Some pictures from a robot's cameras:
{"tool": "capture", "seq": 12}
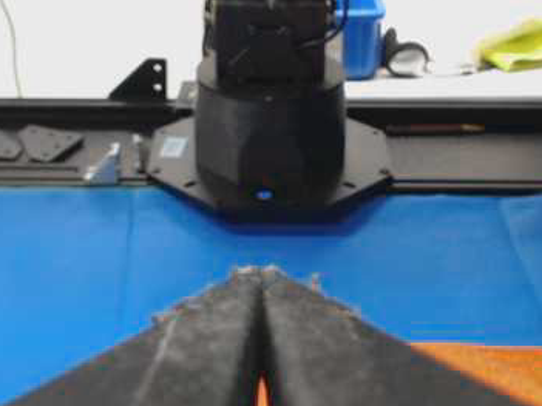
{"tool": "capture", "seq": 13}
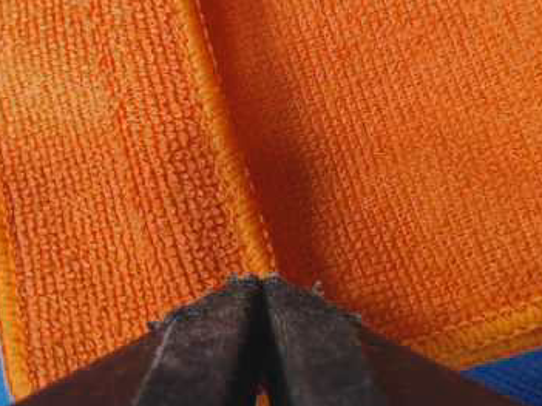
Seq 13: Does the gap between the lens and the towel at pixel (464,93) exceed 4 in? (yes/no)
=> Yes.
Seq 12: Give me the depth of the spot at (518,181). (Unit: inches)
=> 27.1 in.
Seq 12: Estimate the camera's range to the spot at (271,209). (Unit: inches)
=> 24.8 in.
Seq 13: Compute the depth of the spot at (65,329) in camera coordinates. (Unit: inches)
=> 6.8 in.
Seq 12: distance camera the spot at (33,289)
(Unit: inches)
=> 23.1 in.
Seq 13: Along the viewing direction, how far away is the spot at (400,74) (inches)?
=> 7.3 in.
